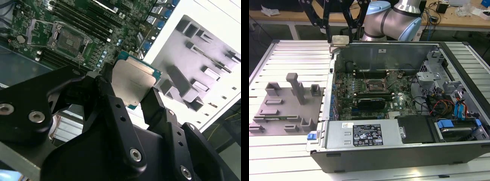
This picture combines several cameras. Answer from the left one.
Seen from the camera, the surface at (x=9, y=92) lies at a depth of 6.4 centimeters.
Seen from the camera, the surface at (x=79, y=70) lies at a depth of 10.7 centimeters.
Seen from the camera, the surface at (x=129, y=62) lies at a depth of 13.5 centimeters.
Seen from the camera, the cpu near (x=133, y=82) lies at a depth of 14.4 centimeters.
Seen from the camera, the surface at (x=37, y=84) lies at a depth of 7.7 centimeters.
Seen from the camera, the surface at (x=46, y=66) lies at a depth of 41.8 centimeters.
